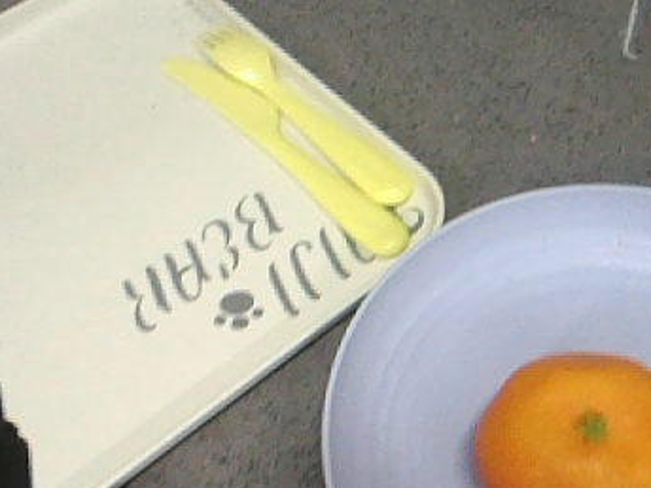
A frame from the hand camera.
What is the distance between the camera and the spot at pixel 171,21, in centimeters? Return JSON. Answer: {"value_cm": 51.5}
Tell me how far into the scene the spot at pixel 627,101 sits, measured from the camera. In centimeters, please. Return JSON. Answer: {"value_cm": 45.6}
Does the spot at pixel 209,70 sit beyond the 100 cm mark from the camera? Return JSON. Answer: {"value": false}
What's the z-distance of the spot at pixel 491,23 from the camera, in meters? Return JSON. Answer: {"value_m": 0.497}
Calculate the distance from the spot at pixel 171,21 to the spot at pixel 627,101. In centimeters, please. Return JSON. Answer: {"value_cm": 24.6}
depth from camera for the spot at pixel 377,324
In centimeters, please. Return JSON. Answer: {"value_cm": 36.8}
